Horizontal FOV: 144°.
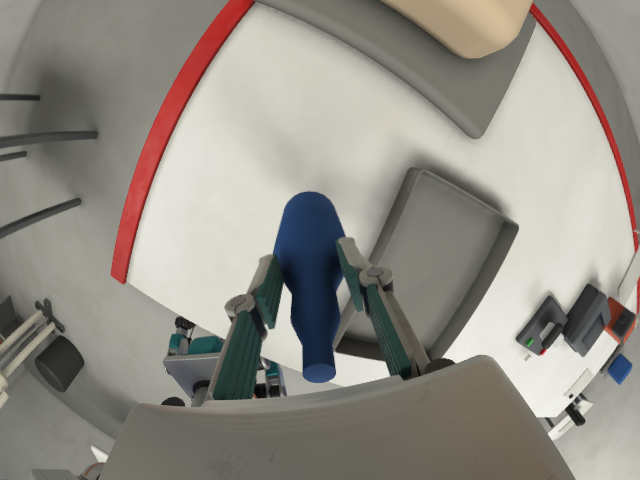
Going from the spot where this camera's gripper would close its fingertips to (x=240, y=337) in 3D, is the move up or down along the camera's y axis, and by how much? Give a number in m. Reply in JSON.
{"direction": "down", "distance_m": 0.021}

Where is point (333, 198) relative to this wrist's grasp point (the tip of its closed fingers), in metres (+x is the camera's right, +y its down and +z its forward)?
(0.028, -0.085, 0.213)

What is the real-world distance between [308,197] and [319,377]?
20.1cm

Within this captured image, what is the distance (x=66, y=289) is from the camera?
1.254 meters

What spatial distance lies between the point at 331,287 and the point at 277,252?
0.210ft

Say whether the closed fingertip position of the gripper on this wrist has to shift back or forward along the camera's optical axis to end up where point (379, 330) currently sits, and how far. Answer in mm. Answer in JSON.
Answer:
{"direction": "back", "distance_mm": 72}

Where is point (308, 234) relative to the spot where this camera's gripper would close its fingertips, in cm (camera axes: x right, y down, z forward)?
(-0.2, -2.6, 2.3)

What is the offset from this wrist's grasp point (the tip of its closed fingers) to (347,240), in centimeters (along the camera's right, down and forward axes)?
(2.6, -2.2, 0.3)

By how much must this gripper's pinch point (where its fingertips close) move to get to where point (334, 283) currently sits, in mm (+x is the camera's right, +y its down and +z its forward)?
(17, 8, 1)

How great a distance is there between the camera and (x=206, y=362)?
755 millimetres

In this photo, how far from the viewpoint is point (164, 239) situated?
39.2cm

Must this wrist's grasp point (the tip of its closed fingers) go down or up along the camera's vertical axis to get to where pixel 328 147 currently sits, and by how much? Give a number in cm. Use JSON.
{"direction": "up", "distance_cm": 15.8}

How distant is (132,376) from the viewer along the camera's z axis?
155.3 cm

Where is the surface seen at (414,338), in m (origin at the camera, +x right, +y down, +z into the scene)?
(0.035, 0.037, 0.086)

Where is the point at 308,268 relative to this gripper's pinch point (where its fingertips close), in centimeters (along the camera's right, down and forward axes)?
(-0.1, -0.3, -0.1)

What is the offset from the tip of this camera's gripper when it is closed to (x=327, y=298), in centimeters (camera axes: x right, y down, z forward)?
(1.1, 1.2, -2.7)

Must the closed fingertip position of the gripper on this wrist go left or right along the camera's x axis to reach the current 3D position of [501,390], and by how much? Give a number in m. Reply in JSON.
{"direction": "right", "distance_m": 0.043}

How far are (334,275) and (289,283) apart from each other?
0.032 meters

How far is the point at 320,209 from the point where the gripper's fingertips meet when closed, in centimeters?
8.4

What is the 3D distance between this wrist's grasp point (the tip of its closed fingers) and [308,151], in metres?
0.242
